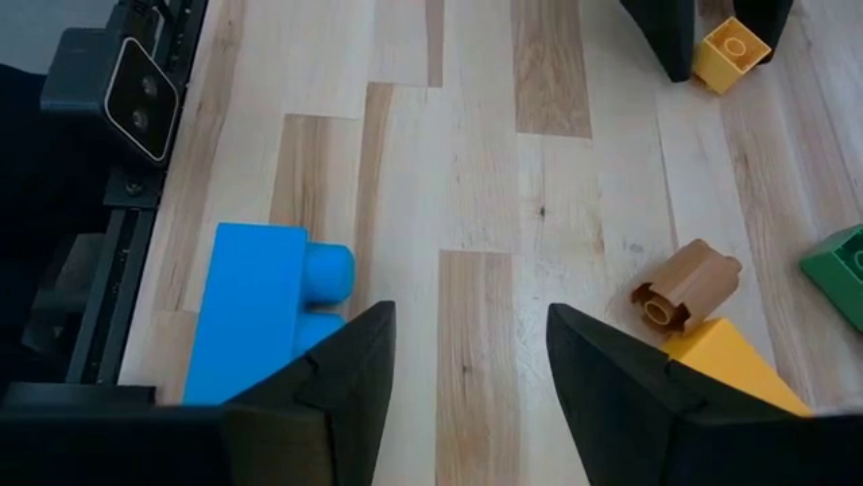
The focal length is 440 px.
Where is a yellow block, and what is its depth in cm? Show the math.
Location: (732, 49)
Edge pixels: (707, 36), (745, 73)
Apparent span = sqrt((745 - 707)**2 + (73 - 36)**2) = 53 px
True span ~ 3.2 cm
Distance = focal length * true span / apparent span = 440 * 3.2 / 53 = 26.6 cm
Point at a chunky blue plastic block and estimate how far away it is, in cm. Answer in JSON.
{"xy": [277, 272], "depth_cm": 18.3}
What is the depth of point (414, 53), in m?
0.265
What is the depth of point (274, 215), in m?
0.224
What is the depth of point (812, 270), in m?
0.237
